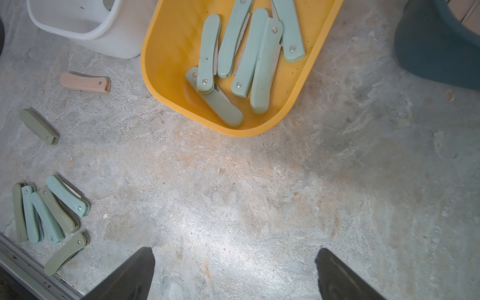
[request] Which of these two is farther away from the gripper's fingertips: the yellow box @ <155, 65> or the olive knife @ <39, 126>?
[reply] olive knife
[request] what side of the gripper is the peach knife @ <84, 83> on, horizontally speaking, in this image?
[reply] left
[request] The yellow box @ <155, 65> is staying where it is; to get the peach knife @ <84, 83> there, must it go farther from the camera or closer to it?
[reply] closer
